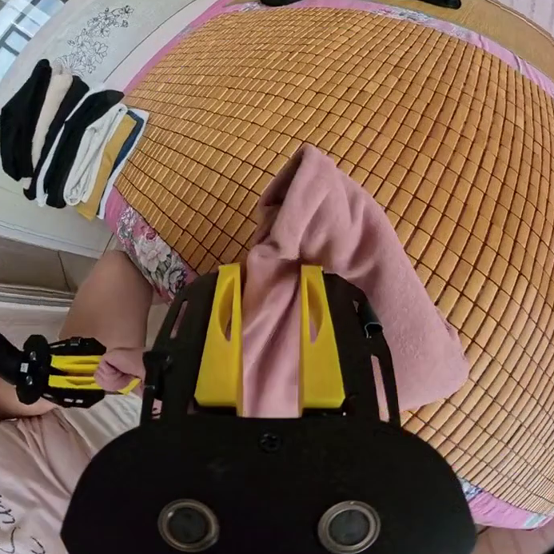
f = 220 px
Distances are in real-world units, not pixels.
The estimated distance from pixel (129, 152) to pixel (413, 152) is 0.68 m.
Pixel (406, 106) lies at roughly 0.28 m from the camera.
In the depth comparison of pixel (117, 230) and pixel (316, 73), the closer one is pixel (316, 73).
